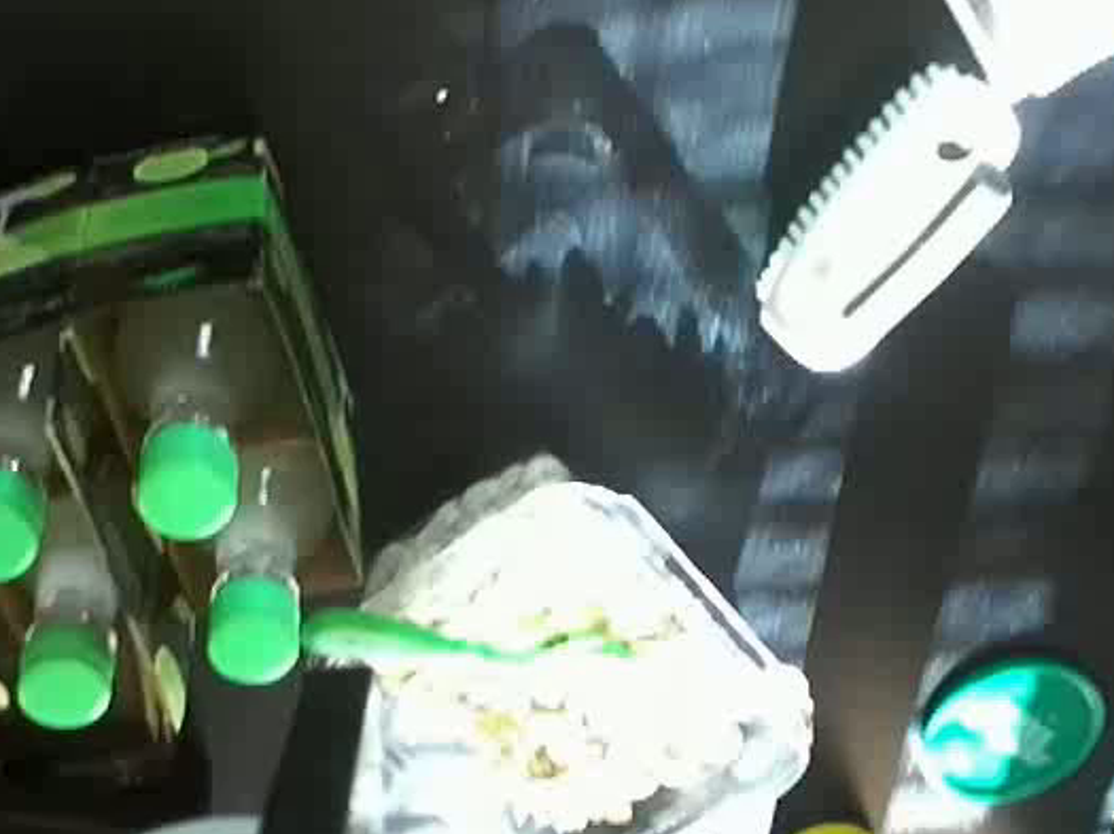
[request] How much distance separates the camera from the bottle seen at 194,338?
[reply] The range from the camera to the bottle seen at 194,338 is 44.5 centimetres.
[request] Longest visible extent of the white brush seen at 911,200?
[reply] Based on the photo, the length of the white brush seen at 911,200 is estimated at 11.0 centimetres.
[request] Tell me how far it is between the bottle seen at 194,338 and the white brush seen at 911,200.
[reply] The vector from the bottle seen at 194,338 to the white brush seen at 911,200 has a length of 23.9 centimetres.
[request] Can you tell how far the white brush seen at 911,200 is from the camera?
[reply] The distance between the lens and the white brush seen at 911,200 is 51.4 centimetres.
